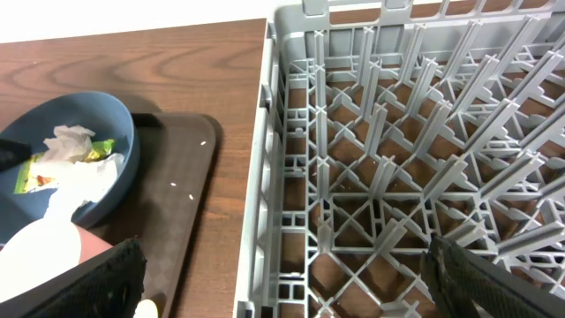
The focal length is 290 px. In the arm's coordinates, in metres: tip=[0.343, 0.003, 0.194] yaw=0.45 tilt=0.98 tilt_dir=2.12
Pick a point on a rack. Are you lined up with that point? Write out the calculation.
Rack: at (275, 132)
Spot straight below the gripper: (311, 306)
Gap right in the image ≈ -0.026 m
Gap up in the image ≈ 0.157 m
Image right, in the arm's axes = (cos(yaw), sin(yaw)) = (cos(0.45), sin(0.45)) = (0.900, 0.435)
Image up, in the arm's axes = (-sin(yaw), cos(yaw)) = (-0.435, 0.900)
Move = gap right × image right + gap up × image up = -0.026 × (0.900, 0.435) + 0.157 × (-0.435, 0.900) = (-0.092, 0.130) m
Target = tip + move = (0.343, 0.003) + (-0.092, 0.130) = (0.251, 0.133) m
Distance to move = √((-0.092)² + 0.130²) = 0.159 m
Lined up (within 0.02 m)? 0.159 ≥ 0.02, so no
